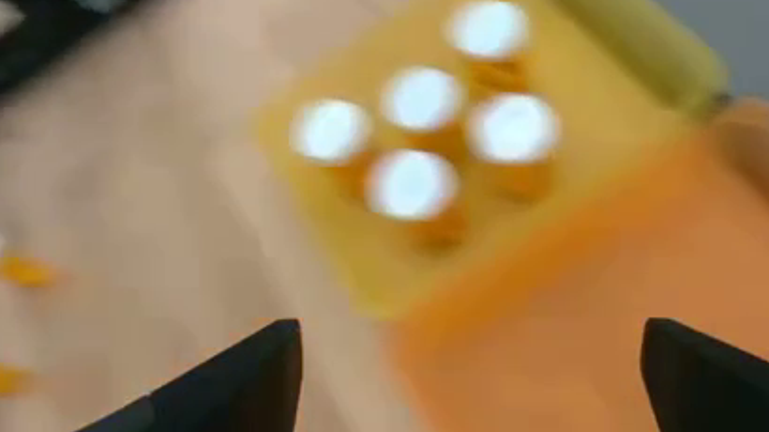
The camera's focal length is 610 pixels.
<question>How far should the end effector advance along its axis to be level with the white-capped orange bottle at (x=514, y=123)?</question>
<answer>267 millimetres</answer>
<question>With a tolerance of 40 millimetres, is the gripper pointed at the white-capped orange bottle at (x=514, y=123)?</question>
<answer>no</answer>
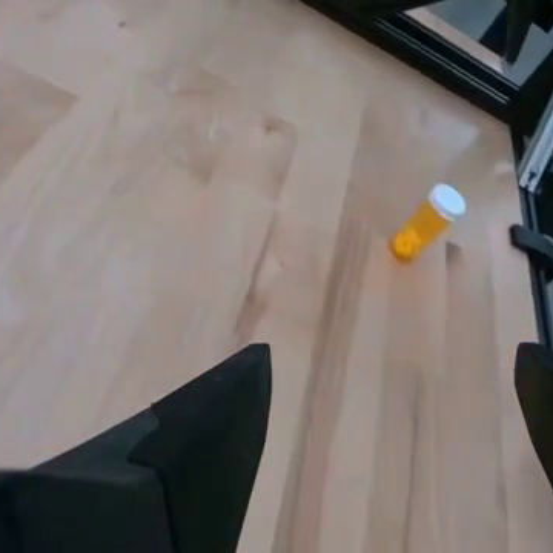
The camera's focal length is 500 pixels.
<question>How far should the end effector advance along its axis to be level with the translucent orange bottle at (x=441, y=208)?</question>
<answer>231 millimetres</answer>
